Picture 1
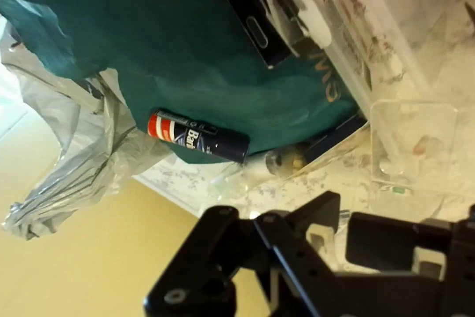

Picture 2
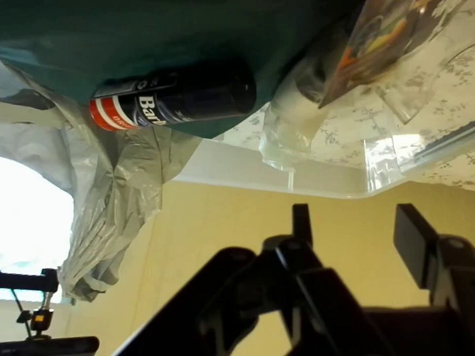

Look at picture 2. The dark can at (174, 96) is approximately 3.7 centimeters in width.
